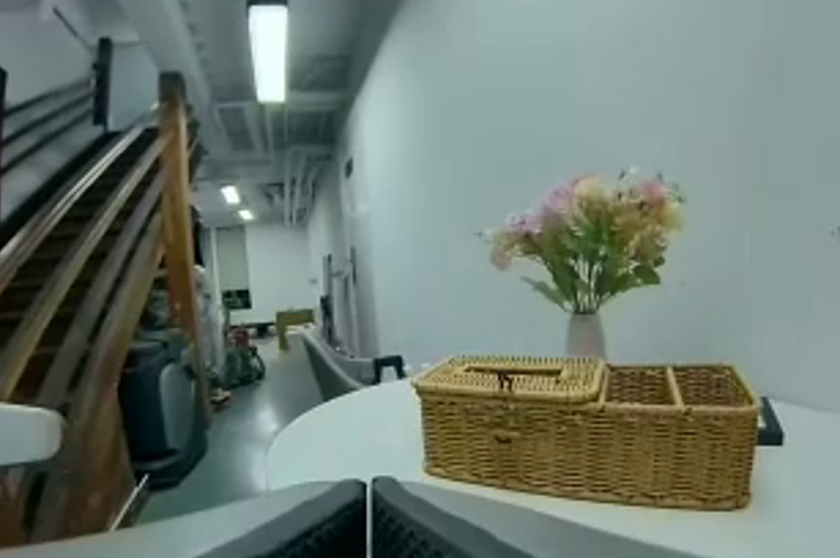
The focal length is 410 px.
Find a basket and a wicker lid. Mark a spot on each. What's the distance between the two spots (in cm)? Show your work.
Basket: at (586, 428), depth: about 32.3 cm
Wicker lid: at (537, 381), depth: about 37.2 cm
Offset in the image plane: about 4.2 cm
Depth offset = 37.2 - 32.3 = 4.9 cm
Distance = sqrt(offset in the image plane^2 + depth offset^2) = sqrt(4.2^2 + 4.9^2) = 6.5 cm
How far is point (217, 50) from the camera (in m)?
2.811
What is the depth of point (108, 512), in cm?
131.8
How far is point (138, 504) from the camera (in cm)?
159.4
